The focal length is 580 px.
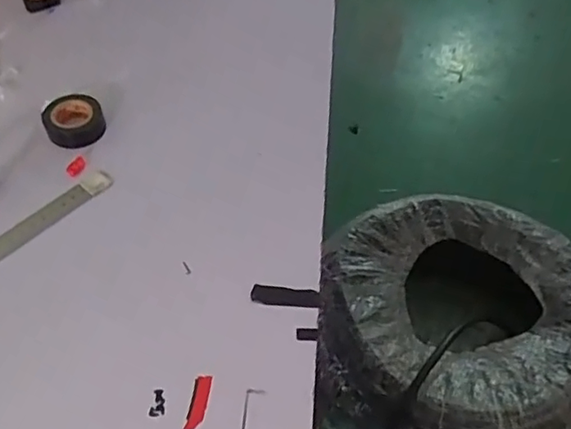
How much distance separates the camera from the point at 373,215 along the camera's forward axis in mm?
1126

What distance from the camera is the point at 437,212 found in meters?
1.149

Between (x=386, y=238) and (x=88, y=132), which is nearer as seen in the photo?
(x=88, y=132)

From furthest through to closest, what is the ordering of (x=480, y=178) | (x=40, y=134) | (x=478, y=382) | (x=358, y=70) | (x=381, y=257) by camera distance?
(x=480, y=178), (x=358, y=70), (x=381, y=257), (x=478, y=382), (x=40, y=134)

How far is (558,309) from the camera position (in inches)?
40.53

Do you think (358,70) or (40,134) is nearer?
(40,134)

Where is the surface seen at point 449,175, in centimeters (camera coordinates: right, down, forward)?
(49.4, -11.8, 178.9)

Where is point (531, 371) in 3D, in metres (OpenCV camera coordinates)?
(0.400, 0.255, 0.955)

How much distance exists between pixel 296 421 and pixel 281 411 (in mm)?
13

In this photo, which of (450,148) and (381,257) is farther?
(450,148)

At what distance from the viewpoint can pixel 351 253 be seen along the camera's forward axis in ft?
3.517

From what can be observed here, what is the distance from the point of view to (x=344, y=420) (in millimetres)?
963

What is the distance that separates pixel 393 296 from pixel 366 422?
0.742 feet

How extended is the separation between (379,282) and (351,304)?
2.86 inches

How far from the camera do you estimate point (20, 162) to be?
0.516 metres

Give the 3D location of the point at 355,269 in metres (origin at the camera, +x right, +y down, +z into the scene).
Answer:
(0.126, 0.099, 1.053)

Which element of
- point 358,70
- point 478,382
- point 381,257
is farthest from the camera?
point 358,70

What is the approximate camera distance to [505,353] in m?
0.987

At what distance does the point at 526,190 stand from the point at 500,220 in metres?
0.755

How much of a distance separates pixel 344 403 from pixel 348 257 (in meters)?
0.262

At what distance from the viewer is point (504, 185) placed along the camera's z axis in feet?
5.957

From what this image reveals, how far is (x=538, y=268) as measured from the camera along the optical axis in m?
1.065

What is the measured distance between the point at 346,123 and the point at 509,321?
71.6 cm
